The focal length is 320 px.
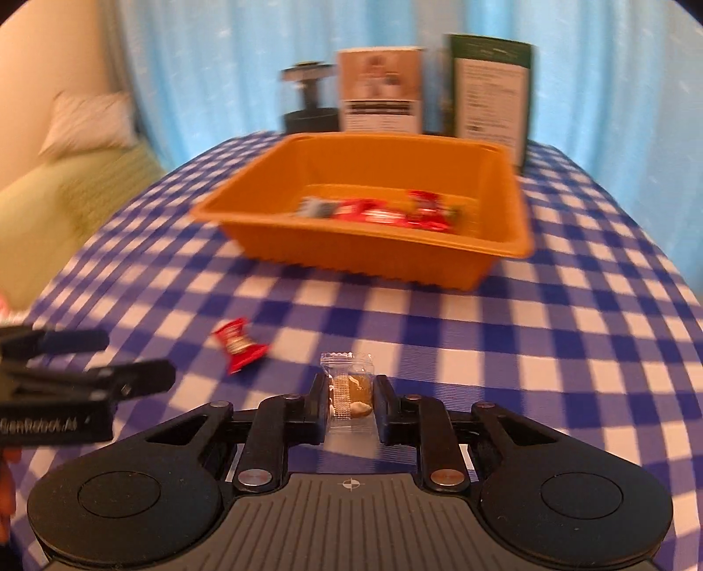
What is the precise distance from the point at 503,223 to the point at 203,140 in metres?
1.283

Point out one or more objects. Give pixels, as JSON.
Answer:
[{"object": "clear-wrapped snack", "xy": [350, 391]}]

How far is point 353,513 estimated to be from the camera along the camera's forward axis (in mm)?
48

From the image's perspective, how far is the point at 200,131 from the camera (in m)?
1.091

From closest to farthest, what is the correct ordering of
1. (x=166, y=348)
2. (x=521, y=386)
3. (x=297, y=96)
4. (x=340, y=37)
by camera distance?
(x=521, y=386), (x=166, y=348), (x=297, y=96), (x=340, y=37)

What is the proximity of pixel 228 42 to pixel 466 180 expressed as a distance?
3.137ft

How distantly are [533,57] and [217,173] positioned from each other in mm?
535

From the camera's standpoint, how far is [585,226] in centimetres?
31.0

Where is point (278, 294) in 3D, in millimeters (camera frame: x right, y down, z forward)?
(-59, -8, 267)

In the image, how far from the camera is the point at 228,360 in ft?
0.719

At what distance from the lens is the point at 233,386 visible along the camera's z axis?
204 millimetres

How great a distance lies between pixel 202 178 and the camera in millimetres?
508

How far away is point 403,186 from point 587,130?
59.5cm

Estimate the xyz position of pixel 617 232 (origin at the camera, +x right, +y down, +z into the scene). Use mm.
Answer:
(331, -89, 300)

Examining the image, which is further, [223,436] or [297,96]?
[297,96]

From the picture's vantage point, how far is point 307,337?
23.1 cm

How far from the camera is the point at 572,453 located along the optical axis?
5.6 cm
